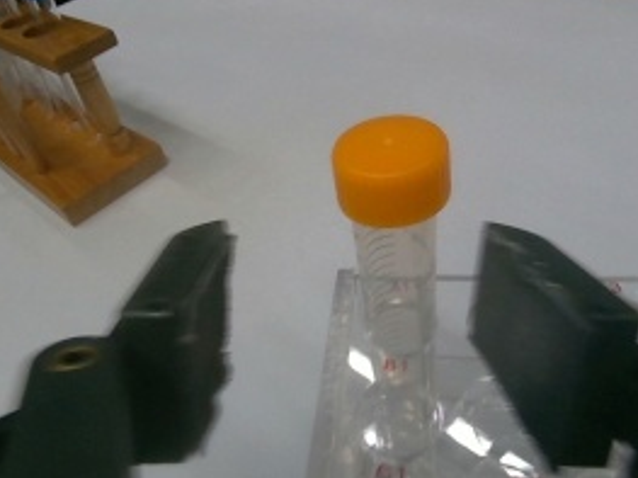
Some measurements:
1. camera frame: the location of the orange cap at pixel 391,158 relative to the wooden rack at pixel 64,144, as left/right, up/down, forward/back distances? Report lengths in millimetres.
166 mm to the right; 45 mm down; 246 mm back
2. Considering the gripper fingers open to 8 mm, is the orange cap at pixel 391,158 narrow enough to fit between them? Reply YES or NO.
NO
